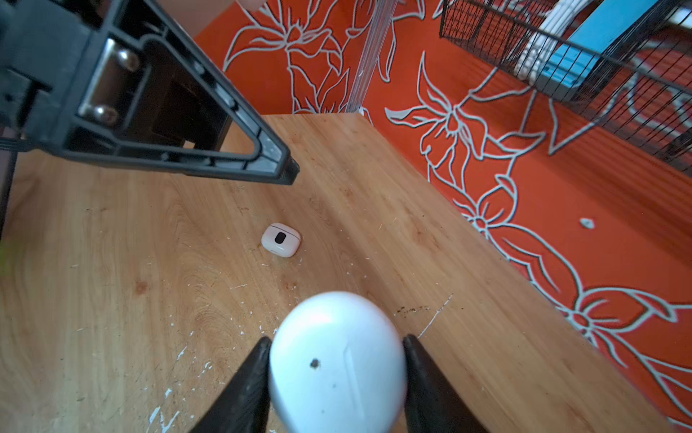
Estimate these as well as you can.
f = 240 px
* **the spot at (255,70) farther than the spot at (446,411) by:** 52 centimetres
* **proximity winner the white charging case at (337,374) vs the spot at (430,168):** The white charging case at (337,374)
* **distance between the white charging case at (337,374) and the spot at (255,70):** 65 centimetres
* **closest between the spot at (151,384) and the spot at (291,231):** The spot at (151,384)
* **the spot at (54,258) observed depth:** 27 centimetres
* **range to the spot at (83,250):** 29 centimetres
